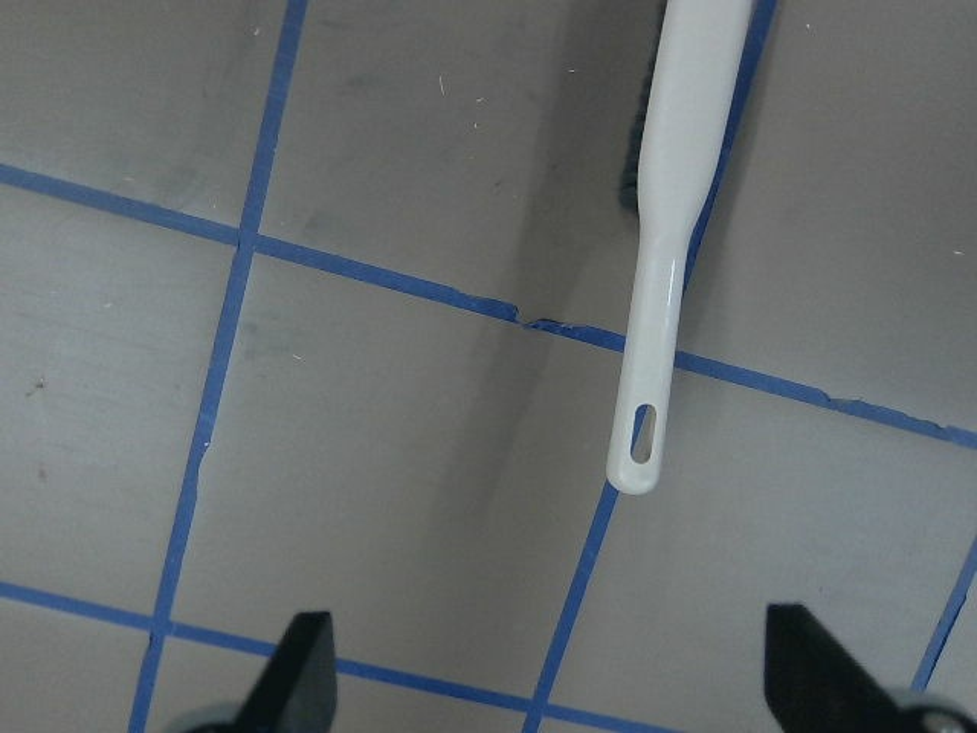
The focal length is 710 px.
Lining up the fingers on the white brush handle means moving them 8.6 centimeters right and 19.8 centimeters up.
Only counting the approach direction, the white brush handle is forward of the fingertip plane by 18.6 centimeters.
